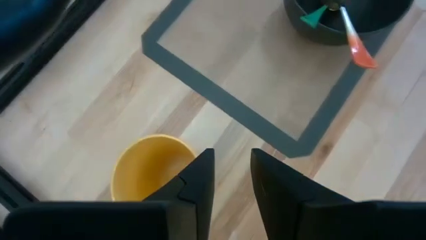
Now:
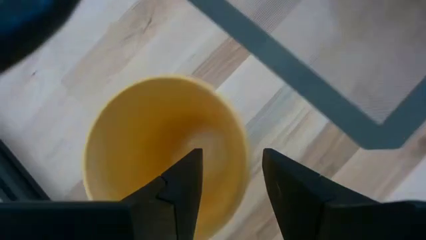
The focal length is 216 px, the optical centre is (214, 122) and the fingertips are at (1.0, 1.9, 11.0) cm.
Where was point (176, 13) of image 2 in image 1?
[151, 75]
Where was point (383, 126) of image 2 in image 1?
[299, 141]
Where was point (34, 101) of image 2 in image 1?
[45, 149]
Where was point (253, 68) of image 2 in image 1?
[210, 111]
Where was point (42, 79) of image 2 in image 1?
[52, 132]
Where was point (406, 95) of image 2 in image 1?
[311, 118]
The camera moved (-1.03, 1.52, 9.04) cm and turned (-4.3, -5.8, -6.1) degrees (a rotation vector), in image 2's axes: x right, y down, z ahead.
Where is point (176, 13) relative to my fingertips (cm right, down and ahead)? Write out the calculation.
Same point in image 1: (151, 75)
Lens distortion: small
With the camera's turn undone = (151, 75) rotated by (4.3, 5.8, 6.1) degrees = (179, 54)
Disparity in y = 54 - 13 = 41 px
Pixels from centre = 54 - 122 = -68 px
Depth = (focal length · move down - pixels from centre · move ahead) / disparity = (216 · 1.52 - (-68) · 9.04) / 41 = (328.32 - (-614.72)) / 41 = 943.04 / 41 = 23.0 cm
Right of the camera = (x - centre x) · depth / focal length = (176 - 214) · 23.0 / 216 = -4.0 cm
Down from the camera = (y - centre y) · depth / focal length = (13 - 122) · 23.0 / 216 = -11.6 cm
Offset = (right, down, depth) - fingertips = (-4.0, -11.6, 23.0) - (1.0, 1.9, 11.0) = (-5.0, -13.5, 12.0) cm
Between the fingers? no
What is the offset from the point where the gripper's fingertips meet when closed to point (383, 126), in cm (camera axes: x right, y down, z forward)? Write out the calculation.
Same point in image 1: (299, 141)
Lens distortion: small
With the camera's turn undone = (299, 141) rotated by (4.3, 5.8, 6.1) degrees = (323, 136)
Disparity in x = 323 - 383 = -60 px
Pixels from centre = 323 - 214 = 109 px
Depth = (focal length · move right - pixels from centre · move ahead) / disparity = (216 · (-1.03) - 109 · 9.04) / (-60) = (-222.48 - 985.36) / (-60) = -1207.84 / (-60) = 20.1 cm
Right of the camera ≈ 15.9 cm
Down from the camera ≈ 0.4 cm
Offset = (right, down, depth) - fingertips = (15.9, 0.4, 20.1) - (1.0, 1.9, 11.0) = (14.9, -1.5, 9.1) cm
Between the fingers? no
